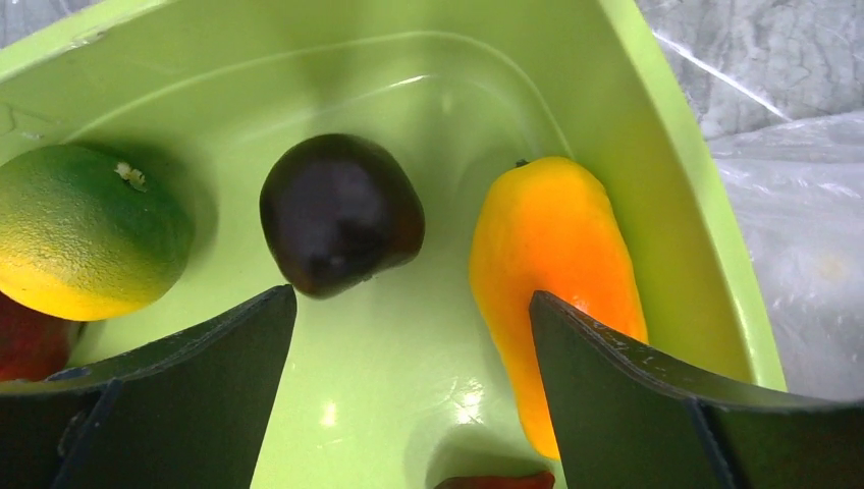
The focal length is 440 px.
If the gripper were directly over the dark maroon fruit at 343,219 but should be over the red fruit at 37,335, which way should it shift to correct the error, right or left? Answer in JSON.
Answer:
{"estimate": "left"}
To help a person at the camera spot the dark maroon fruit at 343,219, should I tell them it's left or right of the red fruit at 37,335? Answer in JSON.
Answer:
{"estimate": "right"}
